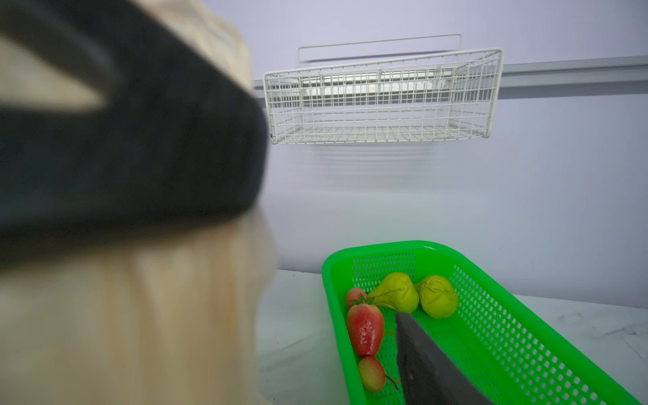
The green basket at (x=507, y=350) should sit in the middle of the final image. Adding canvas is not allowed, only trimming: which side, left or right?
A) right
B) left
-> B)
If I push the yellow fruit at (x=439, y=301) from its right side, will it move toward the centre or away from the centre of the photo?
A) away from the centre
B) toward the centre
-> B)
